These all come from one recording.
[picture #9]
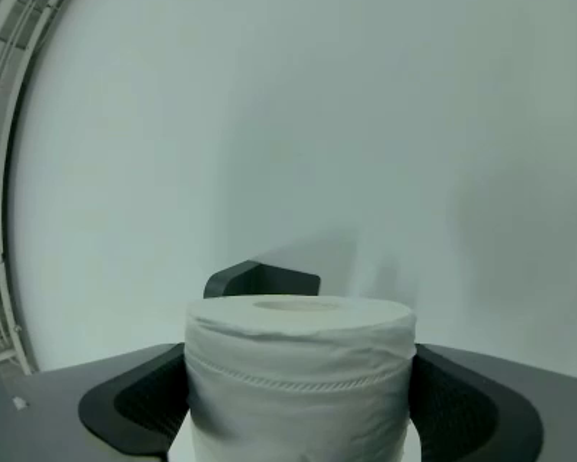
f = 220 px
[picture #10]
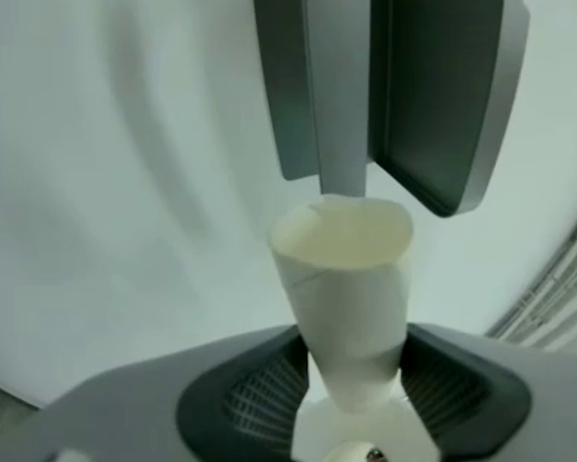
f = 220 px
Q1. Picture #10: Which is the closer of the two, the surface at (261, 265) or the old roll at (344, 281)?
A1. The old roll at (344, 281).

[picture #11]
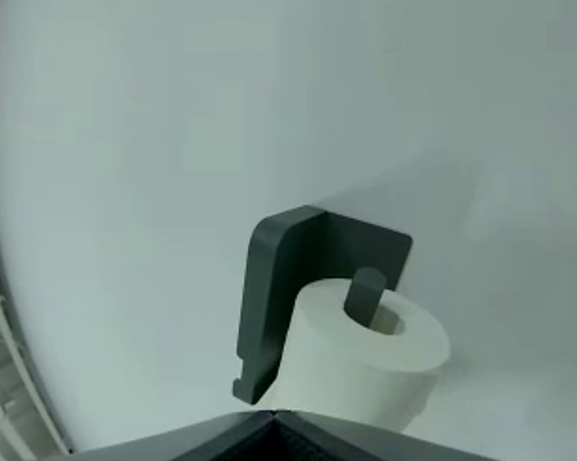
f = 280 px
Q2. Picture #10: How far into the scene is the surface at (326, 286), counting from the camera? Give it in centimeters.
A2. Approximately 6.9 cm.

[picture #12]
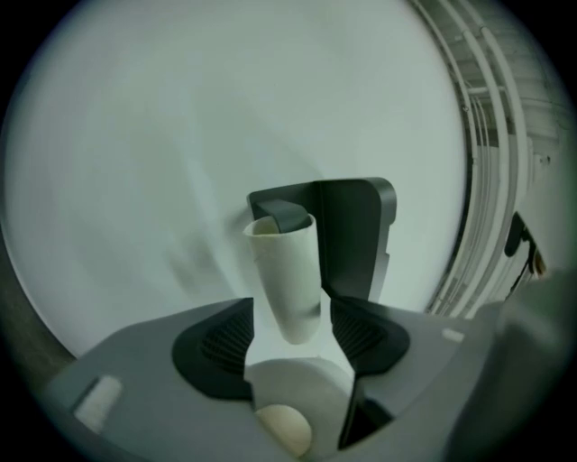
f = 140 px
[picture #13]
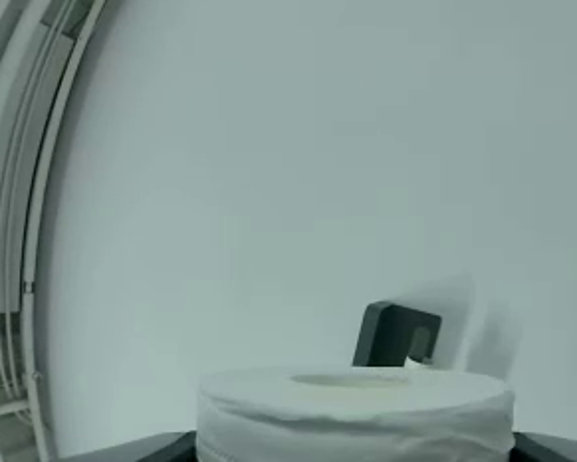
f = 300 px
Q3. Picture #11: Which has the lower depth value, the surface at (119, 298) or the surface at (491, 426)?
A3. The surface at (491, 426).

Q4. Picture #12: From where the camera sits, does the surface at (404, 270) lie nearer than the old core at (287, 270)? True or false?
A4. False.

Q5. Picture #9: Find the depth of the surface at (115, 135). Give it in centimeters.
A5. Approximately 27.6 cm.

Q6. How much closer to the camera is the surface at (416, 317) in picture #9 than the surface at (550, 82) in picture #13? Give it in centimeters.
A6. 10.1 cm.

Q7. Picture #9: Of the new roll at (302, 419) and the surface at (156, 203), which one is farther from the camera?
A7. The surface at (156, 203).

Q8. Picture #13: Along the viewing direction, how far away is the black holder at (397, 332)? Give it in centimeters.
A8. Approximately 36.8 cm.

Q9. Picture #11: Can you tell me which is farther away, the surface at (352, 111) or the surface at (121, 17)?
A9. The surface at (121, 17).

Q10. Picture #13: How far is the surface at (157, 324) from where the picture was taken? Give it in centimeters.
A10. Approximately 65.4 cm.

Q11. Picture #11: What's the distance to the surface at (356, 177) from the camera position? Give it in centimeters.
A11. Approximately 21.1 cm.

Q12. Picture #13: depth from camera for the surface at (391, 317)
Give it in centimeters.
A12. Approximately 37.4 cm.

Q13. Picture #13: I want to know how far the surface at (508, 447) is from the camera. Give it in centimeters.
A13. Approximately 6.2 cm.

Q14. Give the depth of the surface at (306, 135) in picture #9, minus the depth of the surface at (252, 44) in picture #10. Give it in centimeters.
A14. 11.1 cm.

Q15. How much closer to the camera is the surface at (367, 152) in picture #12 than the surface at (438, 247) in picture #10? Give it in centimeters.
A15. 7.2 cm.

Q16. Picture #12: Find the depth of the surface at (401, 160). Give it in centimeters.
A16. Approximately 17.7 cm.

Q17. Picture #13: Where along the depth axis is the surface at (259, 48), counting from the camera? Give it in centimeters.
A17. Approximately 57.8 cm.

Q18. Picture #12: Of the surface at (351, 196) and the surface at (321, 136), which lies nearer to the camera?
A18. The surface at (351, 196).

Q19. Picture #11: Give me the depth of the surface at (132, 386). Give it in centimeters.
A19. Approximately 43.5 cm.

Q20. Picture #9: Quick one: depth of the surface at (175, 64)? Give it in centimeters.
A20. Approximately 23.9 cm.

